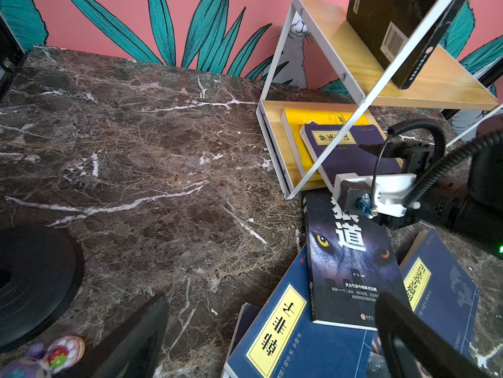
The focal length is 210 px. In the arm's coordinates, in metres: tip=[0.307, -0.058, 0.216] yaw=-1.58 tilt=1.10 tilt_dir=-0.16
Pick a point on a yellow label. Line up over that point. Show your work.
Yellow label: at (264, 352)
Where the gripper would land: (220, 330)
Error right in the image ~ 0.043 m
Error up in the image ~ -0.020 m
Image right, in the arm's axes = (cos(yaw), sin(yaw)) = (cos(-1.58), sin(-1.58)) = (-0.009, -1.000)
Image up, in the arm's axes = (-sin(yaw), cos(yaw)) = (1.000, -0.009)
Move = error right * image right + error up * image up = 0.043 * (-0.009, -1.000) + (-0.020) * (1.000, -0.009) = (-0.020, -0.043) m
Target = tip + move = (0.307, -0.058) + (-0.020, -0.043) = (0.287, -0.101) m
Distance to move = sqrt((-0.020)**2 + (-0.043)**2) = 0.047 m
Already lined up (within 0.02 m)? 0.047 >= 0.02, so no
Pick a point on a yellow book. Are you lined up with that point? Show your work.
Yellow book: at (296, 117)
Where the gripper would land: (220, 330)
Error right in the image ~ 0.097 m
Error up in the image ~ 0.317 m
Image right, in the arm's axes = (cos(yaw), sin(yaw)) = (cos(-1.58), sin(-1.58)) = (-0.009, -1.000)
Image up, in the arm's axes = (-sin(yaw), cos(yaw)) = (1.000, -0.009)
Move = error right * image right + error up * image up = 0.097 * (-0.009, -1.000) + 0.317 * (1.000, -0.009) = (0.316, -0.100) m
Target = tip + move = (0.307, -0.058) + (0.316, -0.100) = (0.623, -0.158) m
Distance to move = sqrt(0.316**2 + (-0.100)**2) = 0.331 m
Lined up (within 0.02 m)? 0.331 >= 0.02, so no
